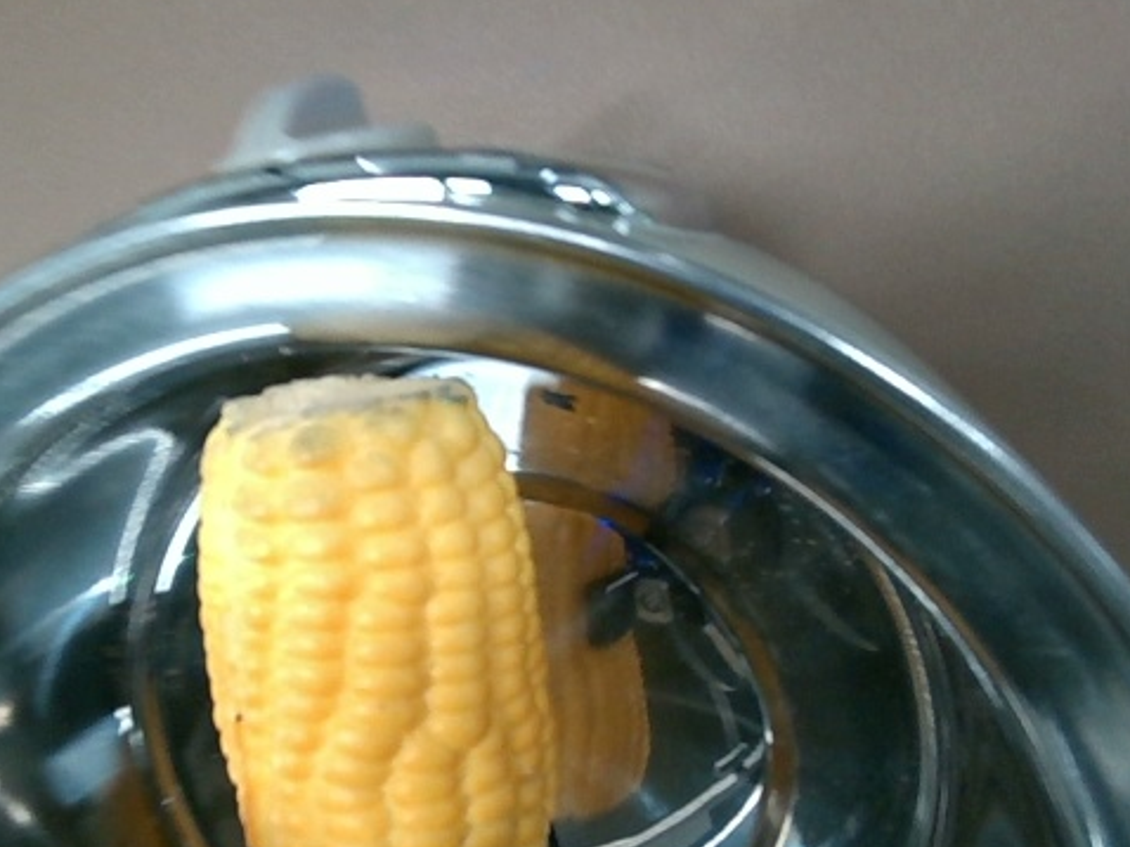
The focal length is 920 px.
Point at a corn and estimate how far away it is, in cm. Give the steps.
Position in the image: (374, 651)
Edge pixels: (222, 745), (546, 705)
Size in the image = sqrt((546 - 222)^2 + (745 - 705)^2) = 326 px
Actual size: about 4.0 cm
Depth = focal length * actual size / size in the image = 920 * 4.0 / 326 = 11.3 cm
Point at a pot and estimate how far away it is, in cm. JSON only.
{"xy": [937, 741], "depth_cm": 14.9}
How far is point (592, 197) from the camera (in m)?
0.22
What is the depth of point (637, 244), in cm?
11.3
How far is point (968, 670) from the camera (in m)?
0.14
